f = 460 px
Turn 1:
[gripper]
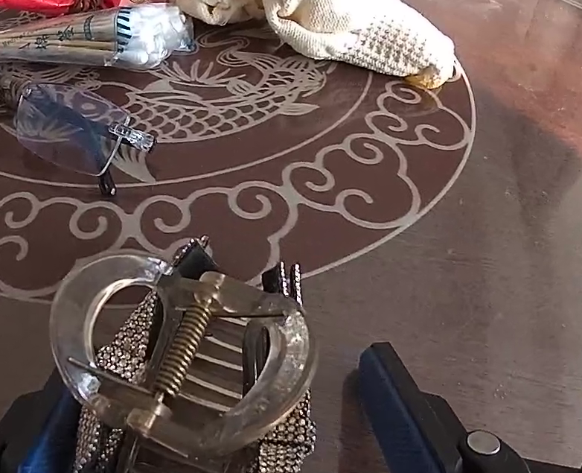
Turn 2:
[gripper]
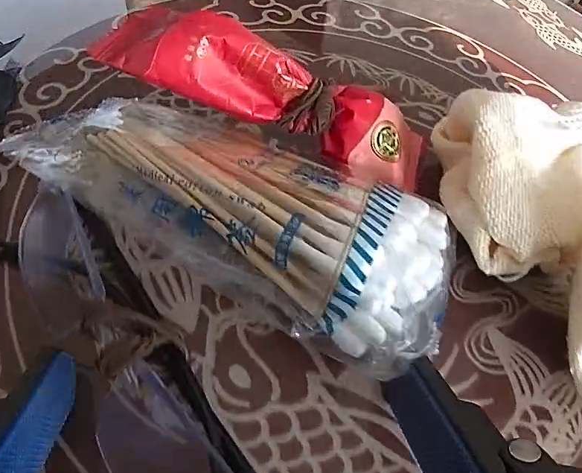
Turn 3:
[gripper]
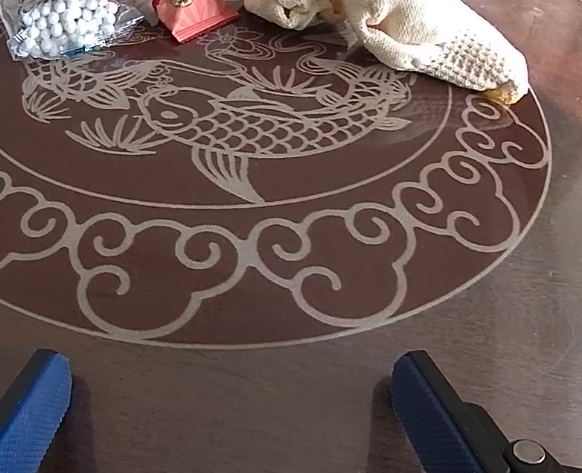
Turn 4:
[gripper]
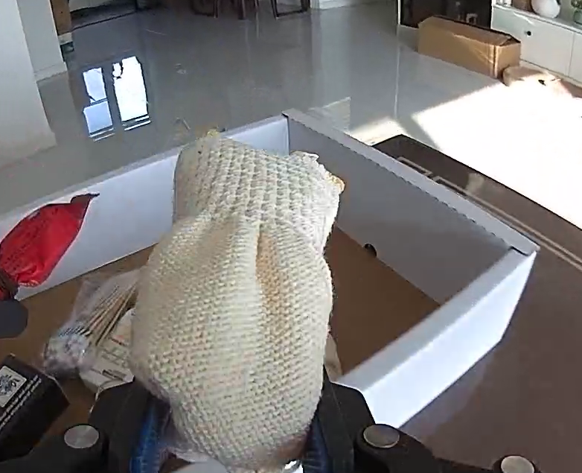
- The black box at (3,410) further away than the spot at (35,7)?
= no
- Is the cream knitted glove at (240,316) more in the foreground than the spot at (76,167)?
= yes
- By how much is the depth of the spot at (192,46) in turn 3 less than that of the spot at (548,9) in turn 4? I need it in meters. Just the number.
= 2.022
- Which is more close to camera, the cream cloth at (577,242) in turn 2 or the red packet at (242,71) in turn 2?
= cream cloth
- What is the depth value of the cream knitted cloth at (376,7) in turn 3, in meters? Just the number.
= 0.182
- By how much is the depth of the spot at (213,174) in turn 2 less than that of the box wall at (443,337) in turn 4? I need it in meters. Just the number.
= 0.143
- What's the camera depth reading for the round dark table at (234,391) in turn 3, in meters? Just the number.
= 0.116
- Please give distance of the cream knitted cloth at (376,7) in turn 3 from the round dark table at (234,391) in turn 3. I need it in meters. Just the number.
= 0.165
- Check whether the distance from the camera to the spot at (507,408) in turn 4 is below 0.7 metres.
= yes
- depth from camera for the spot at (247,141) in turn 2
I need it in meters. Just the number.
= 0.137
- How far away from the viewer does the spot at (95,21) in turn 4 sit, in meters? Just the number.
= 4.304
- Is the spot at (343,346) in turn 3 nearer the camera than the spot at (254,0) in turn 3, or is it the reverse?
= spot at (343,346) in turn 3
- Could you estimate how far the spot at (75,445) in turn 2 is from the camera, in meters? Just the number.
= 0.102
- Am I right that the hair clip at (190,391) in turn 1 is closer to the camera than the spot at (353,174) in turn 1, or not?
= yes
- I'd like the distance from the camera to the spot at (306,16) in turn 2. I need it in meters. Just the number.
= 0.239
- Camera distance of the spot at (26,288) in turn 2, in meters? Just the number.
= 0.125
